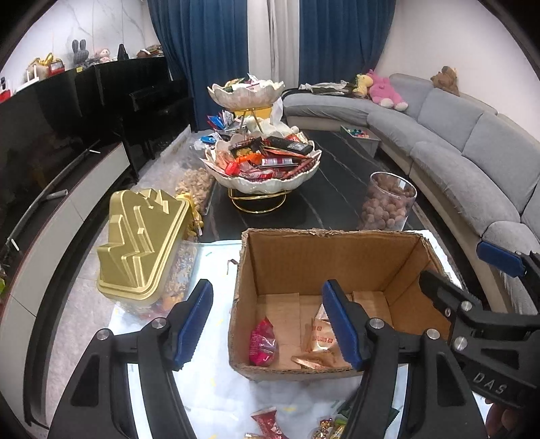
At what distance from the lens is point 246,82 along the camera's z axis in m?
0.435

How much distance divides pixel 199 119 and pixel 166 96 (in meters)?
0.682

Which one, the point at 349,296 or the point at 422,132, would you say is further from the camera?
the point at 422,132

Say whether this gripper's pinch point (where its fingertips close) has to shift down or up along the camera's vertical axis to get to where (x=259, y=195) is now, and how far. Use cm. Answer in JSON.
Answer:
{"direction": "up", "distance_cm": 10.7}

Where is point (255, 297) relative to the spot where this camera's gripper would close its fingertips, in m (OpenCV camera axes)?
(-0.018, 0.062, 0.158)

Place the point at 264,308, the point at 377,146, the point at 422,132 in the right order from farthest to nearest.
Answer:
1. the point at 377,146
2. the point at 422,132
3. the point at 264,308

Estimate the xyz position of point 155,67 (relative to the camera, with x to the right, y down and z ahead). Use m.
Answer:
(-1.274, -1.842, 1.559)

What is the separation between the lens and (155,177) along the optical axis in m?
1.478

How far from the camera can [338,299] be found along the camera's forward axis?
0.297 feet

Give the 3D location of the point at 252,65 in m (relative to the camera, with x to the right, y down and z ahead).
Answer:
(-0.163, -1.813, 1.763)

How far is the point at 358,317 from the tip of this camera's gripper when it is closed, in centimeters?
6.6

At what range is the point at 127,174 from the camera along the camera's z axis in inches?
51.06

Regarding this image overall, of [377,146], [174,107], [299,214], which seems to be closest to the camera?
[299,214]

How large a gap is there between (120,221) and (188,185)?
1.071 feet

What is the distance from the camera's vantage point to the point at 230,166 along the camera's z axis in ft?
1.378

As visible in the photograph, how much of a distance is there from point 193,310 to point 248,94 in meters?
0.446

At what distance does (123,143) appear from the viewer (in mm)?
1183

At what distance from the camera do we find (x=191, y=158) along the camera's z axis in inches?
19.25

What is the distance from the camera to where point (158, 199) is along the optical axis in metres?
0.305

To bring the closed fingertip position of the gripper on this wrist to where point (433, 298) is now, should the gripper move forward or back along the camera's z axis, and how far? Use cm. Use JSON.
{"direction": "back", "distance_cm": 4.1}

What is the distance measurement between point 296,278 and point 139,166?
1.858 m

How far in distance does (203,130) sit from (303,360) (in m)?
2.593

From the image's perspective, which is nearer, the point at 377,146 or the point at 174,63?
the point at 377,146

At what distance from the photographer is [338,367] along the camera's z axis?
0.400ft

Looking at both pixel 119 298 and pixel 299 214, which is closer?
pixel 119 298

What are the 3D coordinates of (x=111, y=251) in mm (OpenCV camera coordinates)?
(-193, 27, 202)

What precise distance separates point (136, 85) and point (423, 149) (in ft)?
7.946
